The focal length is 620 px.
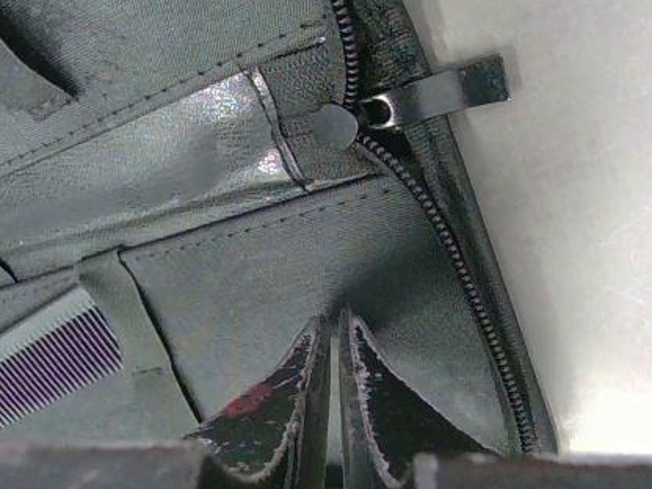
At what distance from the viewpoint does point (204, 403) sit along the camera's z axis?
0.599 feet

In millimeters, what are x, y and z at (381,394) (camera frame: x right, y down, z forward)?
(9, 23, 95)

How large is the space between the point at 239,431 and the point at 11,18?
0.384ft

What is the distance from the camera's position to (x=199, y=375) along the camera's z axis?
7.02 inches

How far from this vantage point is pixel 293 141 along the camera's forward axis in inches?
5.22

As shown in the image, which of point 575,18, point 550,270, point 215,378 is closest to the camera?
point 575,18

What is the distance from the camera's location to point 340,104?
4.80 inches

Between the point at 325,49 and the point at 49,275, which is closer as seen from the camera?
the point at 325,49

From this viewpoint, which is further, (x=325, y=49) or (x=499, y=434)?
(x=499, y=434)

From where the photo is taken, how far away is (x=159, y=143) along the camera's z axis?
0.490 feet

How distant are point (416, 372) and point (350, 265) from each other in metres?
0.031

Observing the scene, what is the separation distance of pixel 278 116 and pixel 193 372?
0.084 metres

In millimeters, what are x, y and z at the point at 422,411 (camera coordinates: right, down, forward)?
(14, 25, 90)

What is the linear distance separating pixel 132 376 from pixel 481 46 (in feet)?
0.457

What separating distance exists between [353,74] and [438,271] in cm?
4.6

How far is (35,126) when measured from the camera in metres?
0.159

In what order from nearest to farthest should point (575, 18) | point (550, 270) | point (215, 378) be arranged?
point (575, 18)
point (550, 270)
point (215, 378)

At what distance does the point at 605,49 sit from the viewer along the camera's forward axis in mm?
108

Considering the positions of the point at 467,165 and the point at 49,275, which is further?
the point at 49,275

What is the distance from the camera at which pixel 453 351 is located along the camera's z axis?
0.140 meters

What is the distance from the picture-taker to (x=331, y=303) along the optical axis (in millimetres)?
148

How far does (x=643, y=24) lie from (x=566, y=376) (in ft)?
0.251

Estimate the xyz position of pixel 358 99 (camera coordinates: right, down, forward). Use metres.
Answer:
(0.006, -0.029, 0.122)
